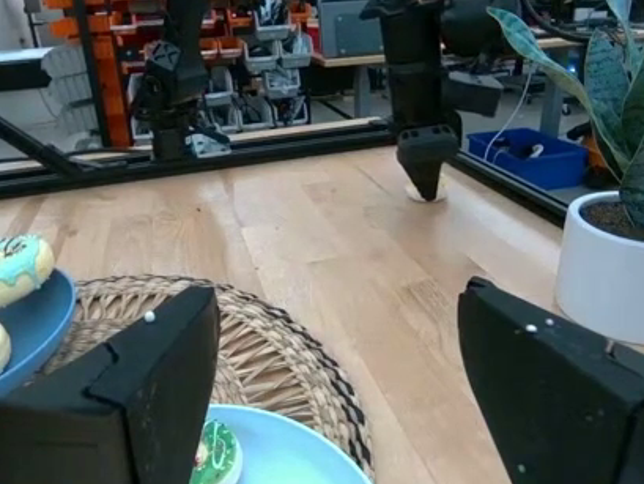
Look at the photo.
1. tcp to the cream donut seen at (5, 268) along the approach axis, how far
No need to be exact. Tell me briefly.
The cream donut seen at (5, 268): 226 mm.
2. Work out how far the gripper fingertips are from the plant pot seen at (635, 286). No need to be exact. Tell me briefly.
305 mm.
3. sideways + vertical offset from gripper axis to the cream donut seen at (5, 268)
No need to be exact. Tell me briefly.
It's 214 mm left and 107 mm down.
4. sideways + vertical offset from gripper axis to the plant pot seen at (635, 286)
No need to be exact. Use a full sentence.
It's 211 mm right and 104 mm down in the gripper's frame.
